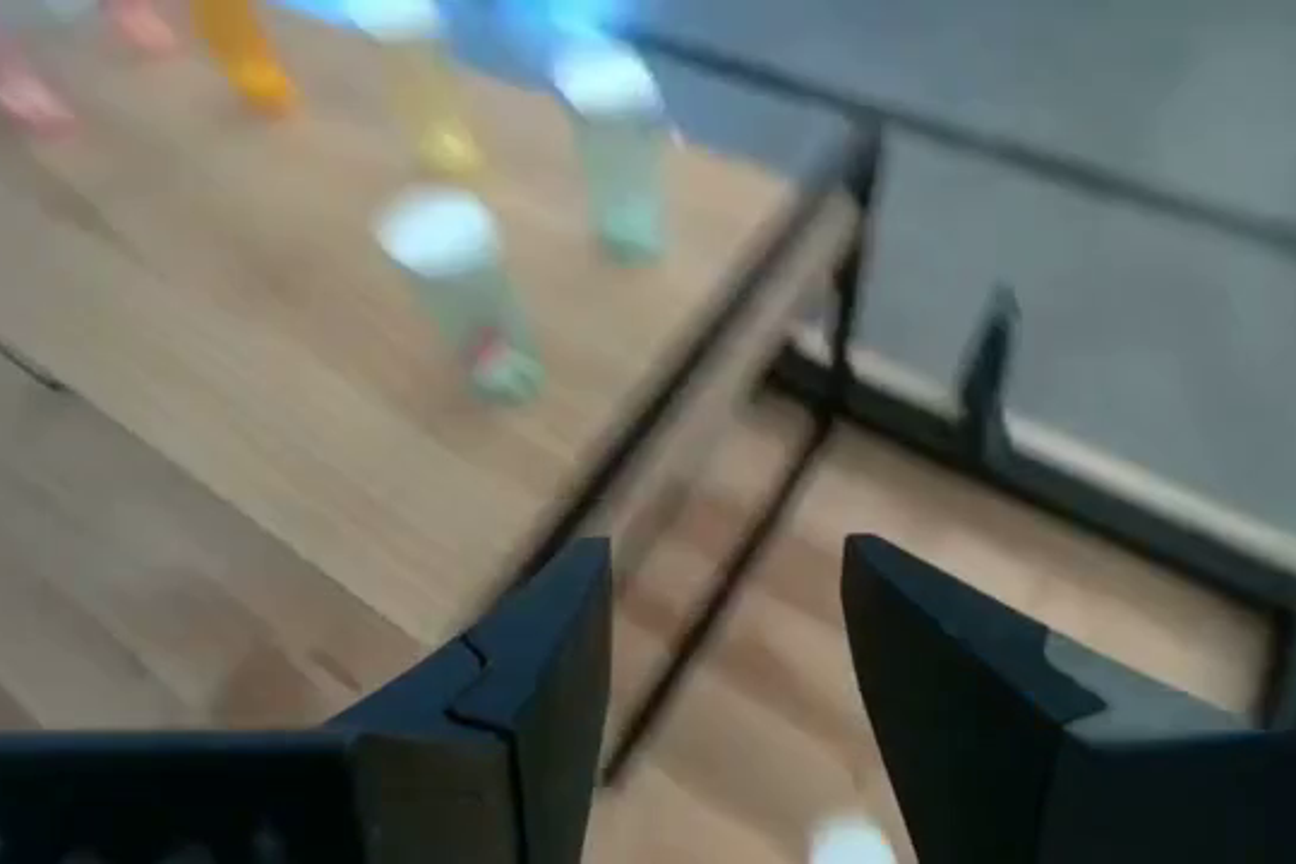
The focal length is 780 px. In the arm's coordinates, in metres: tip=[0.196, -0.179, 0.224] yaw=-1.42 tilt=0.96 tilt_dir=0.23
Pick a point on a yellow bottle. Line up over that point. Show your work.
Yellow bottle: pixel (428, 111)
Where the gripper would land: (756, 815)
Gap right in the image ≈ -0.101 m
Gap up in the image ≈ 0.201 m
Image right, in the arm's axes = (cos(yaw), sin(yaw)) = (cos(-1.42), sin(-1.42)) = (0.150, -0.989)
Image up, in the arm's axes = (-sin(yaw), cos(yaw)) = (0.989, 0.150)
Move = gap right · image right + gap up · image up = -0.101 · (0.150, -0.989) + 0.201 · (0.989, 0.150) = (0.184, 0.130) m
Target = tip + move = (0.196, -0.179) + (0.184, 0.130) = (0.380, -0.049) m
Distance to move = √(0.184² + 0.130²) = 0.225 m
Already lined up (within 0.02 m)? 0.225 ≥ 0.02, so no
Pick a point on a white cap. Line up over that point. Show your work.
White cap: pixel (435, 229)
Where the gripper would land: (756, 815)
Gap right in the image ≈ -0.071 m
Gap up in the image ≈ 0.105 m
Image right, in the arm's axes = (cos(yaw), sin(yaw)) = (cos(-1.42), sin(-1.42)) = (0.150, -0.989)
Image up, in the arm's axes = (-sin(yaw), cos(yaw)) = (0.989, 0.150)
Move = gap right · image right + gap up · image up = -0.071 · (0.150, -0.989) + 0.105 · (0.989, 0.150) = (0.093, 0.086) m
Target = tip + move = (0.196, -0.179) + (0.093, 0.086) = (0.289, -0.093) m
Distance to move = √(0.093² + 0.086²) = 0.127 m
Already lined up (within 0.02 m)? 0.127 ≥ 0.02, so no
